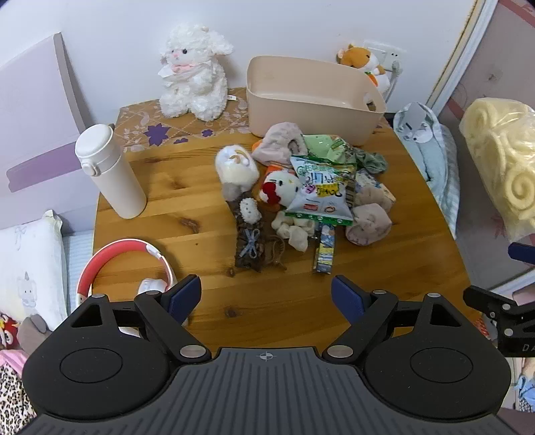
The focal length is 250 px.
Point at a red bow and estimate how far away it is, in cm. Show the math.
Position in the image: (272, 192)
Edges: (267, 182), (275, 204)
Apparent size = sqrt((275 - 267)^2 + (204 - 182)^2) = 23 px
Actual size ≈ 3.9 cm
Depth = focal length * actual size / apparent size = 250 * 3.9 / 23 = 42.4 cm
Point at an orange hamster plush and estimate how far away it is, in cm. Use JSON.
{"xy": [363, 62], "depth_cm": 54.1}
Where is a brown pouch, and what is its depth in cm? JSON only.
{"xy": [249, 244], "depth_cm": 39.1}
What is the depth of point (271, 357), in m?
0.060
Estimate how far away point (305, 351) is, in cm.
6.3
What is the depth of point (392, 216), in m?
0.494
